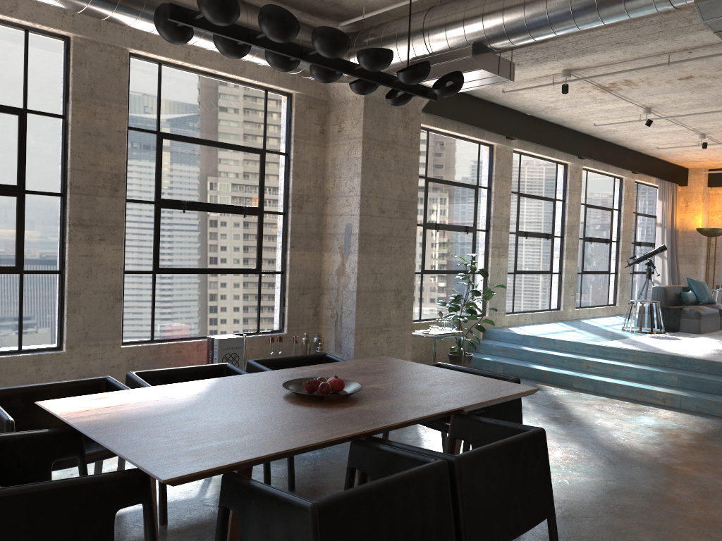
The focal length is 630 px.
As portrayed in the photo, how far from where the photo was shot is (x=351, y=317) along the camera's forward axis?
6.57 metres

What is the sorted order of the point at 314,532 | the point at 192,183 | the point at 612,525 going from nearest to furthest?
1. the point at 314,532
2. the point at 612,525
3. the point at 192,183

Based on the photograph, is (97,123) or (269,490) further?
(97,123)

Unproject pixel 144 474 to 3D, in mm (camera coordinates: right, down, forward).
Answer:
(-802, 755, 2312)

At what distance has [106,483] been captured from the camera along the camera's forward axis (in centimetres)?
221

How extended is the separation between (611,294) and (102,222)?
395 inches

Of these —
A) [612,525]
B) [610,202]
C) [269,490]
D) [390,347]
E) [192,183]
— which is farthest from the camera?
[610,202]

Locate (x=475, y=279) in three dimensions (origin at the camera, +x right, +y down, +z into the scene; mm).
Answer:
(1664, 128, 9082)

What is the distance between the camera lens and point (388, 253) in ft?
22.4

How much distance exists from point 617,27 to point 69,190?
4.48 m

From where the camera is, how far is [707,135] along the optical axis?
34.1 ft

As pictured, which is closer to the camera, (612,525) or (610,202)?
(612,525)

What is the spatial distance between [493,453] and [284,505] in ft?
3.27

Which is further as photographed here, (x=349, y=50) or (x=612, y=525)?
(x=349, y=50)

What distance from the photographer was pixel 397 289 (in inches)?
274

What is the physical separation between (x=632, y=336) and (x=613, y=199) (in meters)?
4.07

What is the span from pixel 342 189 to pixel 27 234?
3062 millimetres

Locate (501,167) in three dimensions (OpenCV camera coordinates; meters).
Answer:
(2.09, -1.53, 9.27)

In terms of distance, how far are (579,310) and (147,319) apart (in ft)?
26.6

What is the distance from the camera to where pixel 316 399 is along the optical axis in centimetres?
324

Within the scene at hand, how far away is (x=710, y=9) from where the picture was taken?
12.5 feet

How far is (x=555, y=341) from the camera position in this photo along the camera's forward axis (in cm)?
831

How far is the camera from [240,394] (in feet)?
10.7
